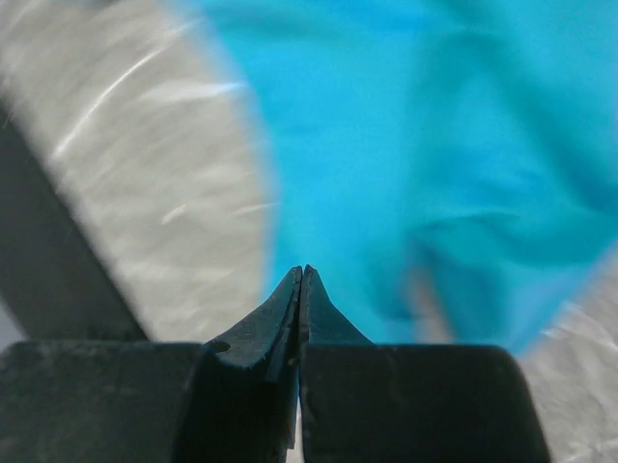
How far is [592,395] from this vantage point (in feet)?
0.781

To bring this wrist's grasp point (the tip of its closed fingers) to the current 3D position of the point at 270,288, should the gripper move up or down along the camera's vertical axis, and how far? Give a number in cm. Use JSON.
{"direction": "down", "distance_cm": 2.3}

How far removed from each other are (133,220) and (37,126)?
95 mm

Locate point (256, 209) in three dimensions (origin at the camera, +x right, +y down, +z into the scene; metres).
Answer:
(-0.040, -0.013, 0.250)

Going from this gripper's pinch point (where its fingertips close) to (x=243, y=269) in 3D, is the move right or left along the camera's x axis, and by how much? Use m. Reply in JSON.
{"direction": "left", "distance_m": 0.046}

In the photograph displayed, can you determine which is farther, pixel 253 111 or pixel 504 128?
pixel 253 111

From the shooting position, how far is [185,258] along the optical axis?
0.274 m

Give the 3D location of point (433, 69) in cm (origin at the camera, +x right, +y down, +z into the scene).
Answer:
(6.2, -8.5, 20.0)

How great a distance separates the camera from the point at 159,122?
9.69 inches

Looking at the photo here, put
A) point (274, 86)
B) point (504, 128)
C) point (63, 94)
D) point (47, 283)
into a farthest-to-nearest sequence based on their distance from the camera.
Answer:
point (47, 283)
point (63, 94)
point (274, 86)
point (504, 128)

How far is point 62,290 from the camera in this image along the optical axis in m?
0.308

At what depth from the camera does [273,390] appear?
0.056 metres

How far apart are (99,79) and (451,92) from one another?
22.0cm

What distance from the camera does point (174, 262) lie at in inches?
10.92

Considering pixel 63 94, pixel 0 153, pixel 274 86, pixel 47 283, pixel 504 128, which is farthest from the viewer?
pixel 47 283

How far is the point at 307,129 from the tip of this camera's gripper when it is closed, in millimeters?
109

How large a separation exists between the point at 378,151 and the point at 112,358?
20.2cm

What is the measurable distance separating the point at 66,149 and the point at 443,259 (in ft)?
0.887

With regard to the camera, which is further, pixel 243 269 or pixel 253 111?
pixel 243 269

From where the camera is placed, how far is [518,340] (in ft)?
0.777

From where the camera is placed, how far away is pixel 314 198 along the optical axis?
0.780 ft

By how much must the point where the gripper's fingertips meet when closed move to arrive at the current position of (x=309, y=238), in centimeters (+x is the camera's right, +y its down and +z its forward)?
(0.1, -1.2, 9.8)

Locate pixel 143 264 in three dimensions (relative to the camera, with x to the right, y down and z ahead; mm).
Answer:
(-130, 27, 285)

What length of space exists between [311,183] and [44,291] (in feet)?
0.820

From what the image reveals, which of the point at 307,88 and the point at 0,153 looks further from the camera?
the point at 0,153

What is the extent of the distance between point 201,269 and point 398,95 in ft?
0.580

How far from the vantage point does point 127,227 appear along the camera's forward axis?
277 millimetres
